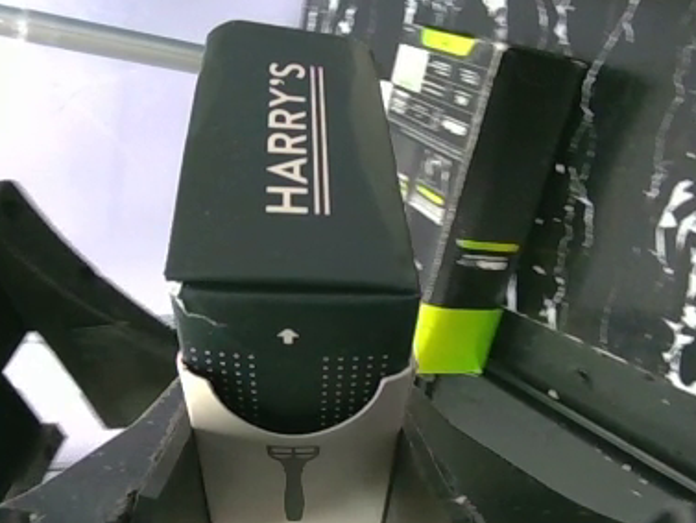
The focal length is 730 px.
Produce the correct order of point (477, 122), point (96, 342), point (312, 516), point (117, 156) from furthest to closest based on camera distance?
point (117, 156) → point (477, 122) → point (96, 342) → point (312, 516)

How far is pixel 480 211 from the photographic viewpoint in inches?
15.01

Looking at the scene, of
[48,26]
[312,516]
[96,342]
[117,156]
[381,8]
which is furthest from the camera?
[117,156]

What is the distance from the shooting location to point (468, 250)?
38.7 centimetres

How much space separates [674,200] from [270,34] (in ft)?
0.818

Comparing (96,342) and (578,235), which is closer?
(96,342)

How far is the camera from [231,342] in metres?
0.094

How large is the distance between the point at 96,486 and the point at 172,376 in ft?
0.527

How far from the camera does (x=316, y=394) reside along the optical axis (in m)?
0.101

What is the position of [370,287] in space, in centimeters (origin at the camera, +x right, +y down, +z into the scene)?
(0.3, 0.3, 9.0)

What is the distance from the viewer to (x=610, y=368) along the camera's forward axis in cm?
35.2

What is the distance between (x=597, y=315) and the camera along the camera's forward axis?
1.164 ft

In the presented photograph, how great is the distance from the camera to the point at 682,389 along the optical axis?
31.3 centimetres

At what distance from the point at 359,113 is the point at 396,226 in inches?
1.00

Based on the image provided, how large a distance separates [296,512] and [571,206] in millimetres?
293

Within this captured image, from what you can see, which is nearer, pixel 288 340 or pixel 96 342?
pixel 288 340

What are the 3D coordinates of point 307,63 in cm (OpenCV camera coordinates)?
(-0.7, -3.3, 12.1)

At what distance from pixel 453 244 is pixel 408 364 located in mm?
289

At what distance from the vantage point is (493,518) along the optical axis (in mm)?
73

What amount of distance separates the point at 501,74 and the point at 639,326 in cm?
13.4

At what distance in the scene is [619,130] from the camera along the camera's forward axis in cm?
35.2

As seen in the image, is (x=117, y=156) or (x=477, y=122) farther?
(x=117, y=156)

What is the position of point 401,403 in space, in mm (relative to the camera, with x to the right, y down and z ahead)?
(8, 20, 104)
